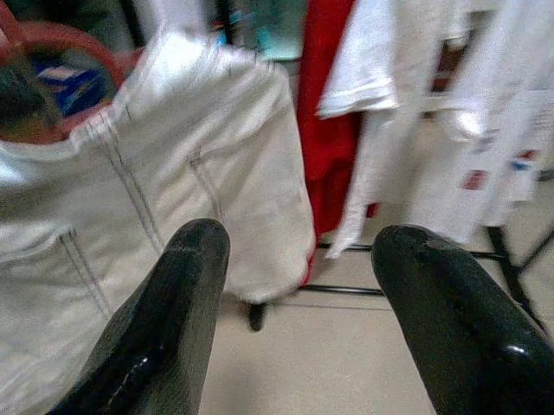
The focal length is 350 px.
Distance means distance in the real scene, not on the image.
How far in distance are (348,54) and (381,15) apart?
0.070m

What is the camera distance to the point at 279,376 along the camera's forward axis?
78.5 cm

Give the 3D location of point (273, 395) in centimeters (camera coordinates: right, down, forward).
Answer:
(0.0, 42.1, 75.9)

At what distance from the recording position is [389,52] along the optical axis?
44.0cm

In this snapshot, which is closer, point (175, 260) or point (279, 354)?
point (175, 260)

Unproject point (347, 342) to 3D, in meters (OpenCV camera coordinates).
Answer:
(0.172, 0.327, 0.812)

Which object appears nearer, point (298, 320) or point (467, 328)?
point (467, 328)

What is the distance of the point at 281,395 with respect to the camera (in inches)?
29.95

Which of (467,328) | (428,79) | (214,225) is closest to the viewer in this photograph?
(467,328)

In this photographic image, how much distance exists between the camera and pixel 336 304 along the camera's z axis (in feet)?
2.846

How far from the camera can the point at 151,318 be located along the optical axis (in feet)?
0.201

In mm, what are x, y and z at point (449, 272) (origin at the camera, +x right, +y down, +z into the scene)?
(35, 14, 70)

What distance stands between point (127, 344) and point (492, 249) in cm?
106.4

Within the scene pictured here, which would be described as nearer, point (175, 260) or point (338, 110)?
point (175, 260)

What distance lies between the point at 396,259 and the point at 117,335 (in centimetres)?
6.7

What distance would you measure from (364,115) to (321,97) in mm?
96

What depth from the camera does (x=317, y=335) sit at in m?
0.830

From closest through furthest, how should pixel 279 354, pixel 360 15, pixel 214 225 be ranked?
pixel 214 225
pixel 360 15
pixel 279 354

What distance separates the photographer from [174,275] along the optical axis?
0.070 meters

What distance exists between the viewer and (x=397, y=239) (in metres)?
0.091

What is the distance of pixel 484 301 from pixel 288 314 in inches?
33.32

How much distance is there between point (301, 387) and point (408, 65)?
680 millimetres

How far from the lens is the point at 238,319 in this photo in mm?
873
